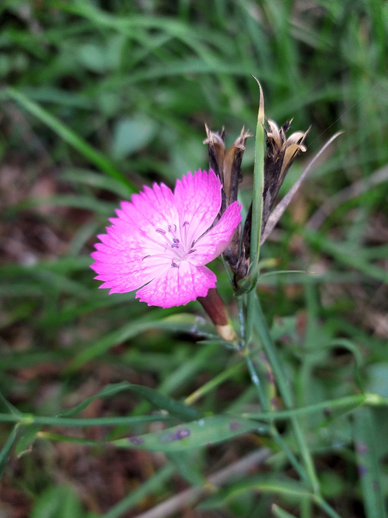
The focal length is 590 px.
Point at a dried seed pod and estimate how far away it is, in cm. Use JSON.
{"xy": [228, 178], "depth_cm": 10.1}
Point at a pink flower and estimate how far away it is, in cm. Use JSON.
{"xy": [167, 242], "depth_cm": 11.4}
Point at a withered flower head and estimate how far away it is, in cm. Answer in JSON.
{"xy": [272, 181], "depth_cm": 9.9}
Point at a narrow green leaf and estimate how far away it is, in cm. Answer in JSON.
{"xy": [189, 434], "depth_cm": 10.9}
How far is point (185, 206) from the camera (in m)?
0.11
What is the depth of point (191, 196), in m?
0.11
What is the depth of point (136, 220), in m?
0.12
